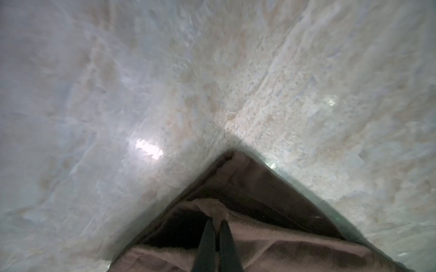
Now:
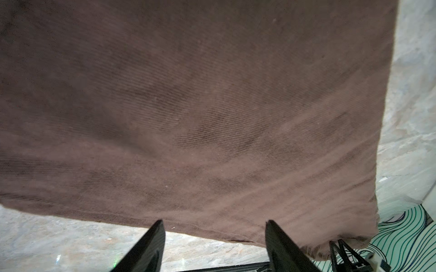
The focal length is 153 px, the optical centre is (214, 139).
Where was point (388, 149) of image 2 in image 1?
[384, 234]
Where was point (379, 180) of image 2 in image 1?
[397, 255]
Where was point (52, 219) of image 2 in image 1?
out of view
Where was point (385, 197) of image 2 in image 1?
[423, 268]
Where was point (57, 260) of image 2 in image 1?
out of view
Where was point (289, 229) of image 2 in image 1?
out of view
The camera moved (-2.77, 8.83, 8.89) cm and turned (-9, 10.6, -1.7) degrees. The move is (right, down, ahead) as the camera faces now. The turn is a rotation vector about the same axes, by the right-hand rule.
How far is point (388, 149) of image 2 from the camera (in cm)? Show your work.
Same point in image 1: (384, 234)
Lens distortion: small, but non-square pixels can throw off triangulation
Depth ≈ 20.2 cm
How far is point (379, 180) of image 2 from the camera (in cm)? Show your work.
Same point in image 1: (397, 255)
Lens distortion: small, but non-square pixels can throw off triangulation
Depth ≈ 27.4 cm
